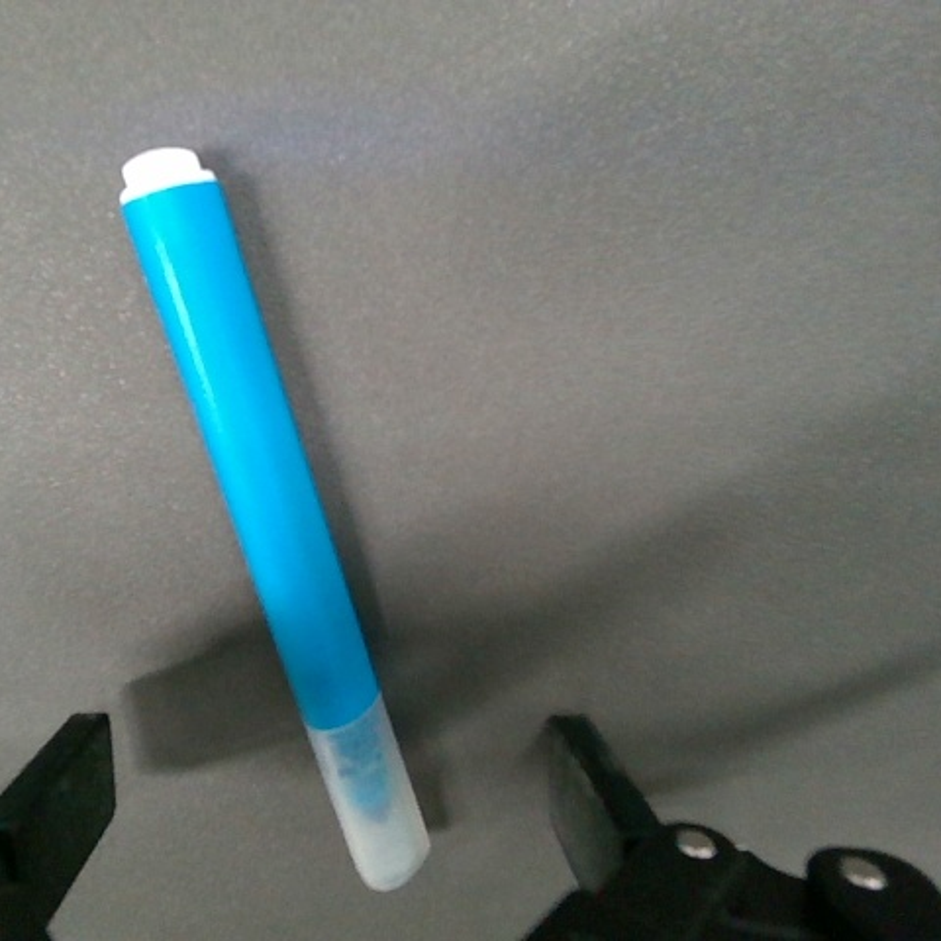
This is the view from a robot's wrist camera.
Operator: What's the grasp width for the blue marker?
Robot: 1.4 cm
Operator: Length of the blue marker?
Robot: 13.4 cm
Operator: Range to the blue marker?
Robot: 10.9 cm
